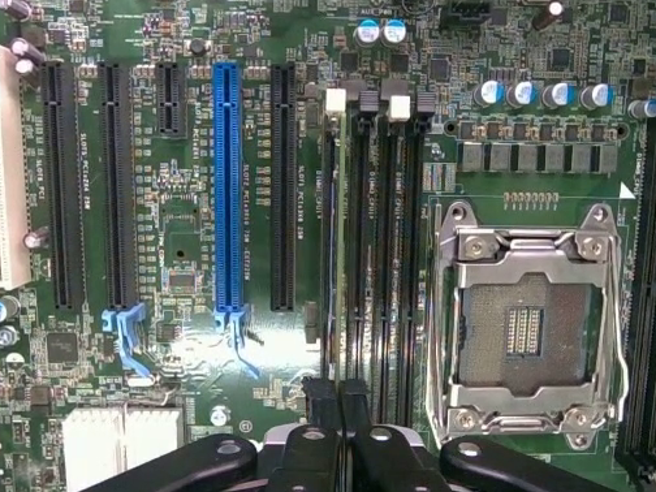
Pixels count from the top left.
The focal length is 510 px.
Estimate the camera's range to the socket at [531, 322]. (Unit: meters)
The depth is 0.21 meters.
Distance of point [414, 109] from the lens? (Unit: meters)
It's 0.18 meters away.
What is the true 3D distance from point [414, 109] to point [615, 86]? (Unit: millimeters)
Looks like 82 millimeters.
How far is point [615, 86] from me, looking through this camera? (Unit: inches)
8 inches from the camera.
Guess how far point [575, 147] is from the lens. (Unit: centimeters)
That's 19 centimeters.
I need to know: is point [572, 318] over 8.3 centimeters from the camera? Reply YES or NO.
YES
